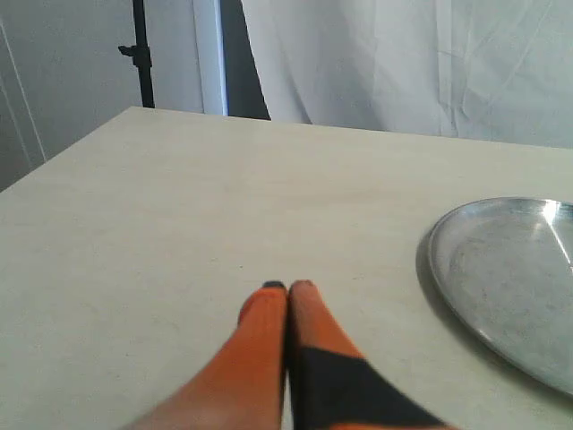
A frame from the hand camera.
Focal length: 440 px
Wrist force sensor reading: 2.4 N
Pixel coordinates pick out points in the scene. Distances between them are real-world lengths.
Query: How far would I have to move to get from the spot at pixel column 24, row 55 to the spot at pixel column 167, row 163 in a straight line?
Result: About 814 mm
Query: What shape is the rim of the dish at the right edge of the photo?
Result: The part of the rim in view is curved, like a circle or an oval.
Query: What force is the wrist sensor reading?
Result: The wrist force sensor reads 2.4 N.
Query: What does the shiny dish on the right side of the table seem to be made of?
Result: Silvery metal
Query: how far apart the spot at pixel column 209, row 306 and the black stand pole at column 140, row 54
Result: About 564 mm
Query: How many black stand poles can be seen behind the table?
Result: One
